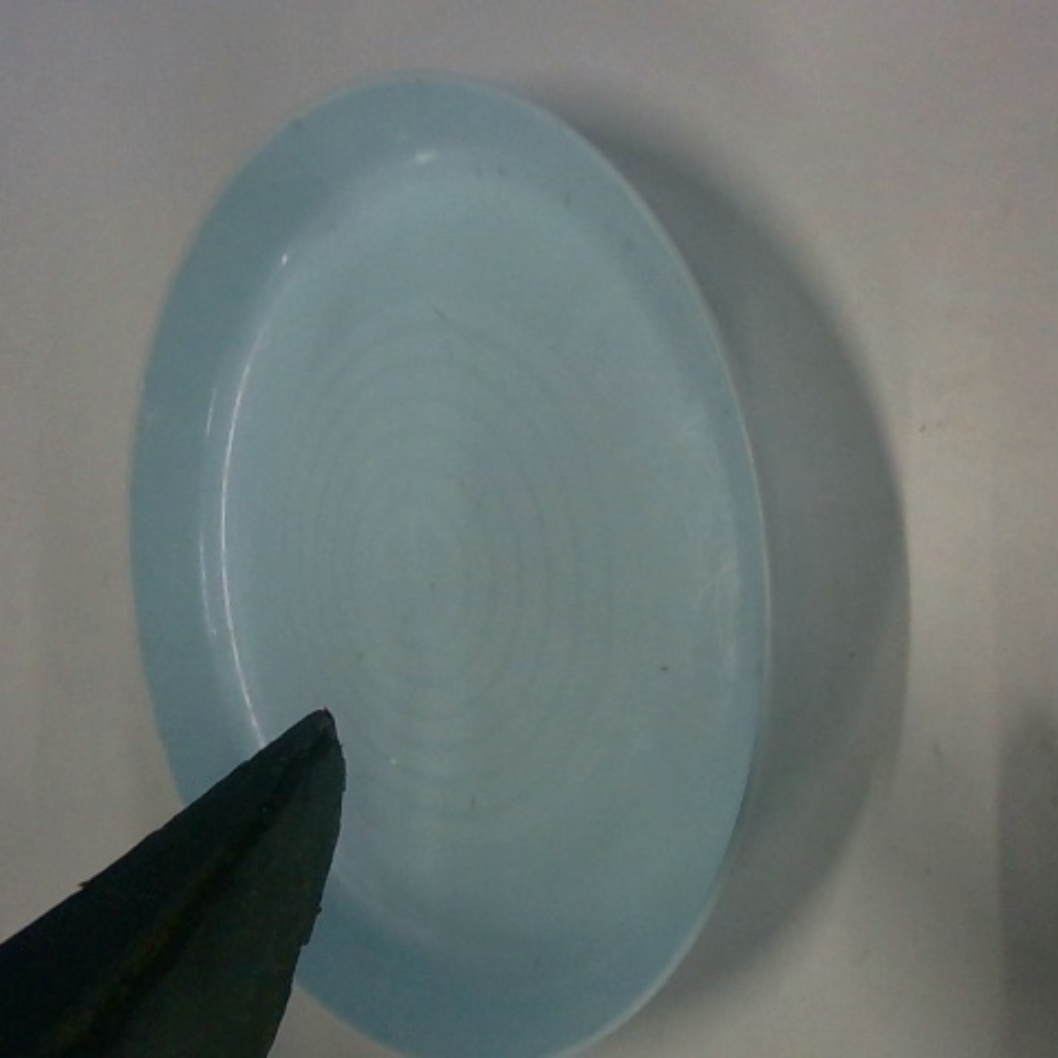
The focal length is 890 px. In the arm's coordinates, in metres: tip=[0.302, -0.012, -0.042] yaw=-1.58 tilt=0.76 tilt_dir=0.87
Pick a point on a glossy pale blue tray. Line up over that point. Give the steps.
Glossy pale blue tray: at (448, 505)
Going straight down, the gripper lands at: (837, 694)
Error right in the image ≈ -0.079 m
Error up in the image ≈ 0.026 m
Image right, in the arm's axes = (cos(yaw), sin(yaw)) = (cos(-1.58), sin(-1.58)) = (-0.009, -1.000)
Image up, in the arm's axes = (-sin(yaw), cos(yaw)) = (1.000, -0.009)
Move = error right × image right + error up × image up = -0.079 × (-0.009, -1.000) + 0.026 × (1.000, -0.009) = (0.027, 0.079) m
Target = tip + move = (0.302, -0.012) + (0.027, 0.079) = (0.329, 0.067) m
Length of the move = √(0.027² + 0.079²) = 0.083 m
Lined up to begin with (within 0.02 m)? 0.083 ≥ 0.02, so no
